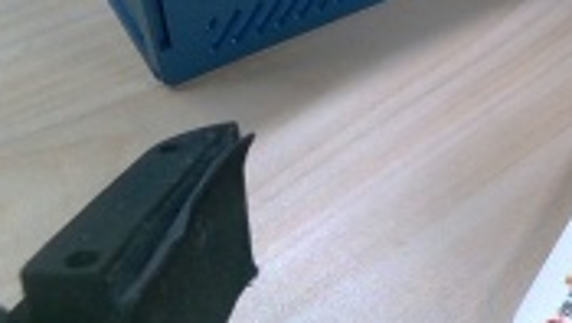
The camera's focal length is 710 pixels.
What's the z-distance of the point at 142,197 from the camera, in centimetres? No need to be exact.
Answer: 8 cm
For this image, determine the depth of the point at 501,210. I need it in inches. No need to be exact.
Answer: 7 in
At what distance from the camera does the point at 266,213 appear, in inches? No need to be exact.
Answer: 7 in
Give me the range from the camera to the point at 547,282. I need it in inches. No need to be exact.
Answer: 6 in
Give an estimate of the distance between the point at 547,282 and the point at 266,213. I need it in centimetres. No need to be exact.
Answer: 7 cm
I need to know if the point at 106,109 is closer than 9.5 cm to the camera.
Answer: No
